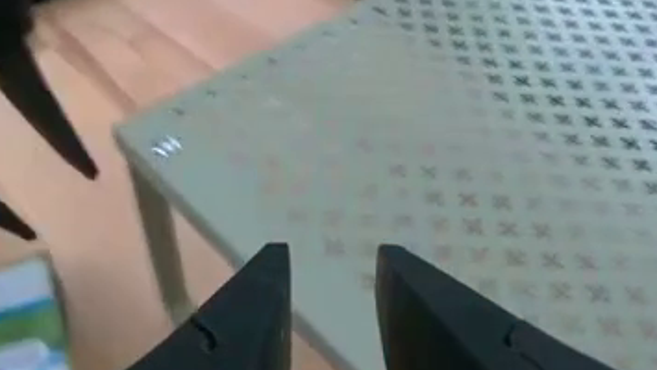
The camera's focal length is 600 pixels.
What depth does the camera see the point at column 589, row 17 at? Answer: 0.285 m.
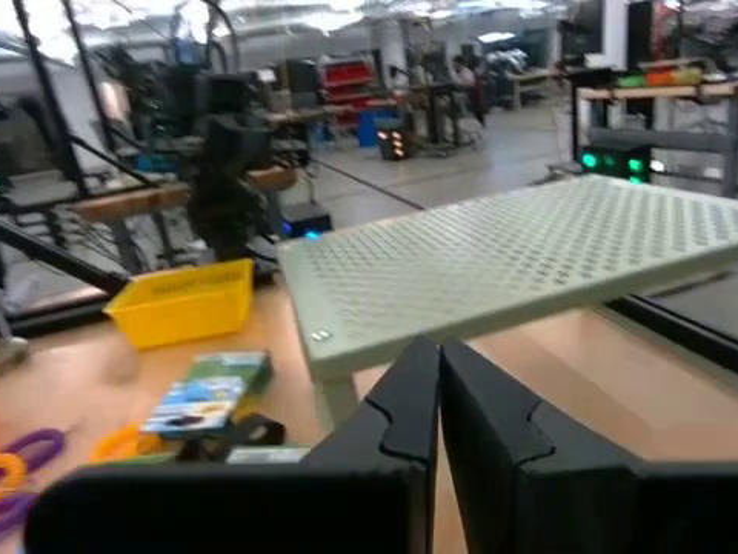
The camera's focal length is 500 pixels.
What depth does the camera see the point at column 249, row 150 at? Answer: 0.550 m.
